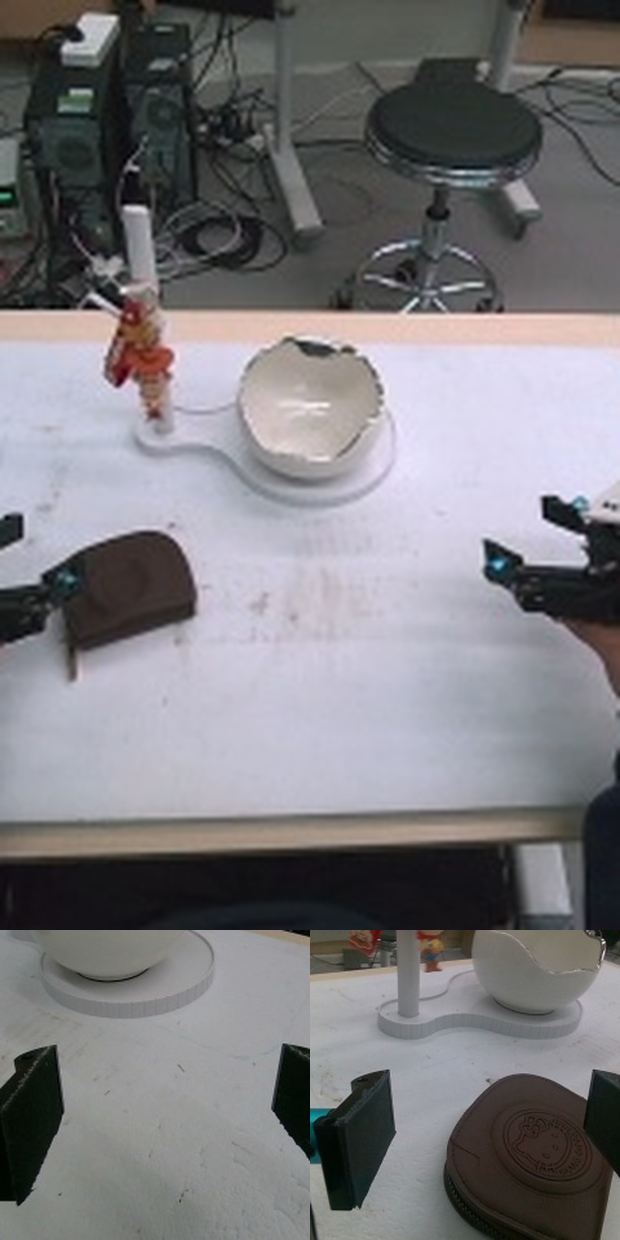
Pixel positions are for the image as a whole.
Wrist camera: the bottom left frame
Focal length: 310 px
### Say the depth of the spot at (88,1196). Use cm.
15.8 centimeters

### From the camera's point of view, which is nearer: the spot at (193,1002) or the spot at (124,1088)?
The spot at (124,1088)

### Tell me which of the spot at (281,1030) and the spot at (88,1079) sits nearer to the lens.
The spot at (88,1079)

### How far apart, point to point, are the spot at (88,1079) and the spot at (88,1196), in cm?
8.0 centimeters

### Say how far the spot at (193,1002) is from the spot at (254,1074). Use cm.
9.1 centimeters

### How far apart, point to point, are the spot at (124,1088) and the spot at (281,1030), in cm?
13.3 centimeters

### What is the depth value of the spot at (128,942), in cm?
21.8 centimeters

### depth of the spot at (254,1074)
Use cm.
21.4 centimeters

